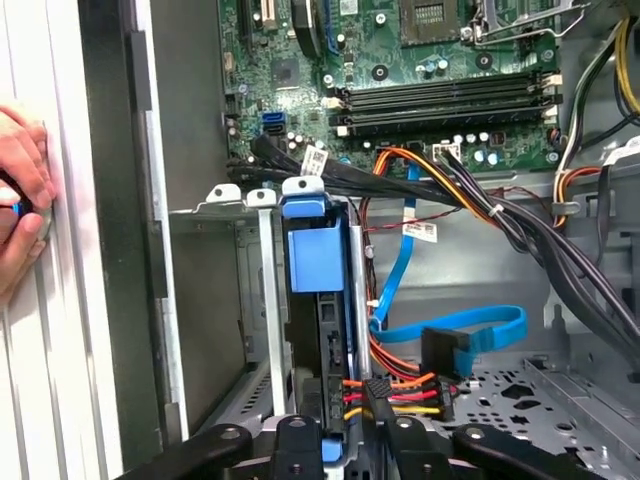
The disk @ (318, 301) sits 17.1 centimetres from the camera.
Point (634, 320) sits 18.5 centimetres from the camera.
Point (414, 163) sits 25.7 centimetres from the camera.
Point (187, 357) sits 20.8 centimetres from the camera.
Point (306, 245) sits 16.5 centimetres from the camera.
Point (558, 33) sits 27.7 centimetres from the camera.
